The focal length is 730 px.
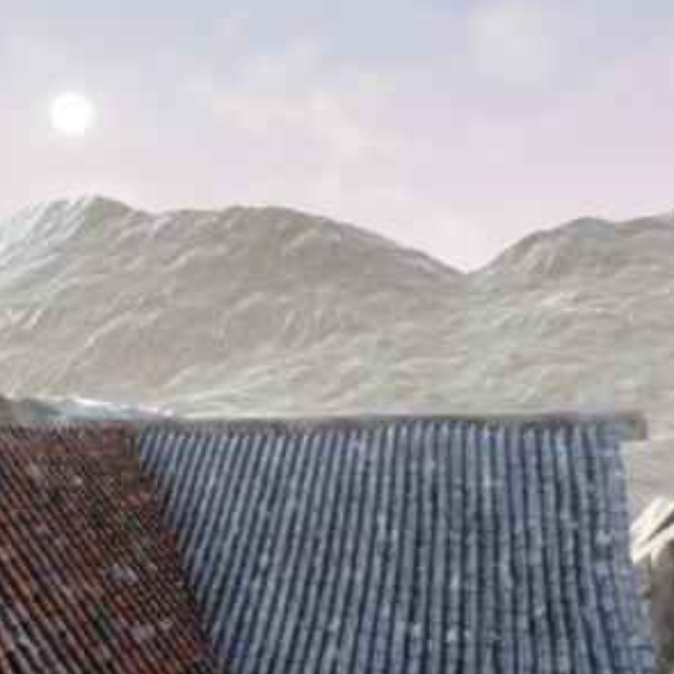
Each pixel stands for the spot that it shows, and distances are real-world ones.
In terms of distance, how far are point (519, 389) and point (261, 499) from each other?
6532cm

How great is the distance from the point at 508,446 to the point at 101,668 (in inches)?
228

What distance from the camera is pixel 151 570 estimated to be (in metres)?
9.30

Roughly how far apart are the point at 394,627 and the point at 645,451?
5366 cm

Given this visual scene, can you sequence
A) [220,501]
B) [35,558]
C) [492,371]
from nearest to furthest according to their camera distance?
[35,558] → [220,501] → [492,371]

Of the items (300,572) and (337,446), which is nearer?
(300,572)

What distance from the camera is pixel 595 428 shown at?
33.5 ft

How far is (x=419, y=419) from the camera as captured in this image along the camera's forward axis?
10.8 m

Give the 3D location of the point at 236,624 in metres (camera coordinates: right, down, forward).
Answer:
(-1.29, 3.48, 9.14)

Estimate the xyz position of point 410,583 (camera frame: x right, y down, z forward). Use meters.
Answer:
(0.79, 2.90, 9.14)

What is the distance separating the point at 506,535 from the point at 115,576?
4665 mm

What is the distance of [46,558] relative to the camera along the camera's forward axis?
781cm

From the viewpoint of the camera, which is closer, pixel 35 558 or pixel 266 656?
pixel 35 558

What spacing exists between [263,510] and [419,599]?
2.45 m

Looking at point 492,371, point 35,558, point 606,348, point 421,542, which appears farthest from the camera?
point 606,348

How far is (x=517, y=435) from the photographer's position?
10.4 meters

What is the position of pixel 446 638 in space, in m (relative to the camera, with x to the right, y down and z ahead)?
(1.13, 3.31, 8.62)

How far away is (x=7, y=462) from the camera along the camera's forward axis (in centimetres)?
856

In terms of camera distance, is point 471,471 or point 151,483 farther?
point 151,483

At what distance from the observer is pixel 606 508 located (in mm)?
9352

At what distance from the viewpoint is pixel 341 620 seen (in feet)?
29.4

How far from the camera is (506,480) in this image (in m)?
9.89

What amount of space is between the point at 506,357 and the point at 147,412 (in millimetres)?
58631
